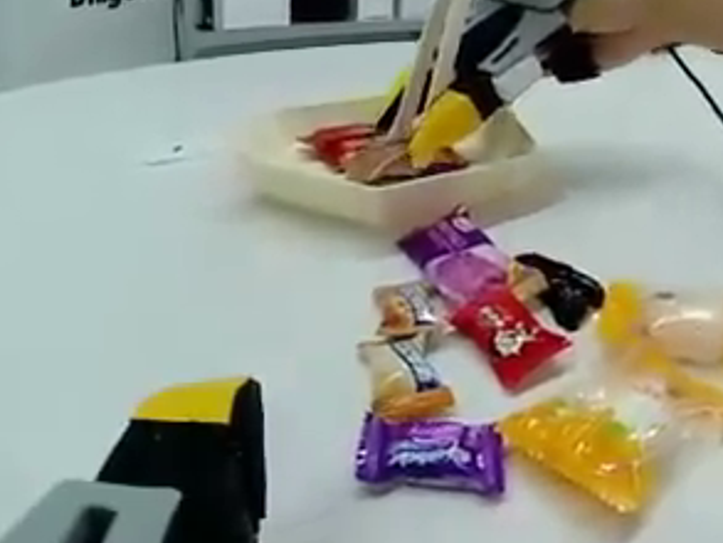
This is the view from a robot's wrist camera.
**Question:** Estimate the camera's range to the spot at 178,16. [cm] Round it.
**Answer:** about 222 cm

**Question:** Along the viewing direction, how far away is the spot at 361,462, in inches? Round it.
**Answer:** about 6 in

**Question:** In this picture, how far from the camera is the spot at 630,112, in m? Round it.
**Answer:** about 0.51 m

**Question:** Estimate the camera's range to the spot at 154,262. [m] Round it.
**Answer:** about 0.27 m

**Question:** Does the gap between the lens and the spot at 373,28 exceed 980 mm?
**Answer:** yes

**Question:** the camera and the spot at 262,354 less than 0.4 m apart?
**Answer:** yes

